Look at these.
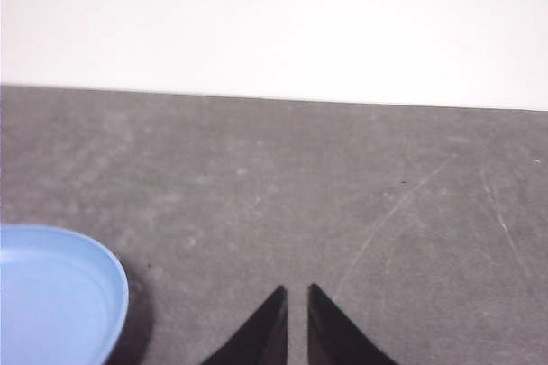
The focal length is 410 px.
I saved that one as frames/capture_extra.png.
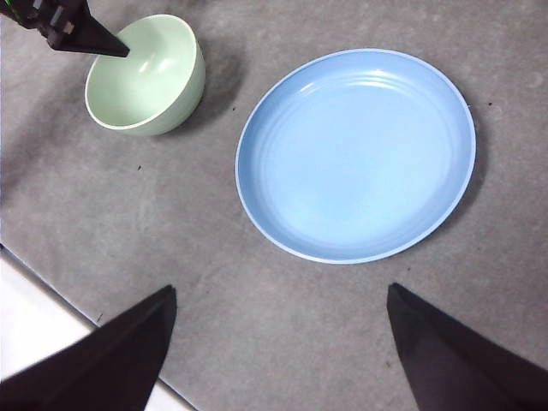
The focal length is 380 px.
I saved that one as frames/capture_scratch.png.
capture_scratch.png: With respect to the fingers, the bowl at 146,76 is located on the left.
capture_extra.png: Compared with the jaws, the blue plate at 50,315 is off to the left.
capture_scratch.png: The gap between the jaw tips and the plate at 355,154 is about 24 cm.
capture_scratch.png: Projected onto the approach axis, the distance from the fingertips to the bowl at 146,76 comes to 37 cm.
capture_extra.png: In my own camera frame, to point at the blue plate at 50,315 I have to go down.
